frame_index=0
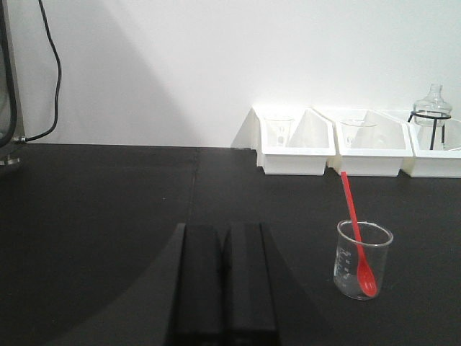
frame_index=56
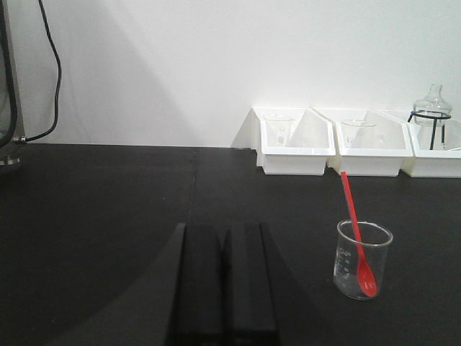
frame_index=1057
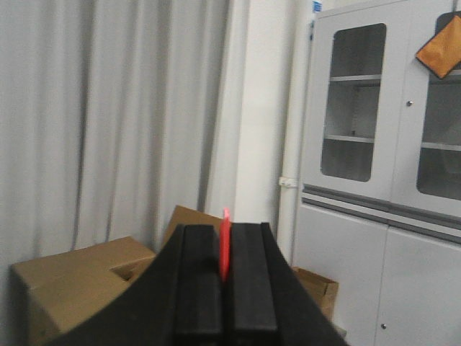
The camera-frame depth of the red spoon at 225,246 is 9.1 cm.
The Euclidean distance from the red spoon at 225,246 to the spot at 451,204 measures 136.7 cm.
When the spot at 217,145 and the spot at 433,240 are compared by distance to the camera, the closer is the spot at 433,240.
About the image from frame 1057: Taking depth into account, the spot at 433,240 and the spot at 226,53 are 110.0 cm apart.
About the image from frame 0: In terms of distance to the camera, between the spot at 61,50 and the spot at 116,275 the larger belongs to the spot at 61,50.
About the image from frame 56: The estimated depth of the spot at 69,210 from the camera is 58.2 cm.
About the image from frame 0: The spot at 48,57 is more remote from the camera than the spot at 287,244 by 37.6 cm.
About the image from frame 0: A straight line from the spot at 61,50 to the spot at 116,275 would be 66.2 cm long.
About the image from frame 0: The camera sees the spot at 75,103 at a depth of 91.6 cm.
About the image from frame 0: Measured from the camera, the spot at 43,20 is 85.5 cm away.
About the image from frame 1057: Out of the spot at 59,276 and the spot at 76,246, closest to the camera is the spot at 59,276.
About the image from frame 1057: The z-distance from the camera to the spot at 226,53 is 159.7 cm.
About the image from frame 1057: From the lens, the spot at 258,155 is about 177.2 cm away.
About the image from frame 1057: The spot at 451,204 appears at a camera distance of 121.1 cm.
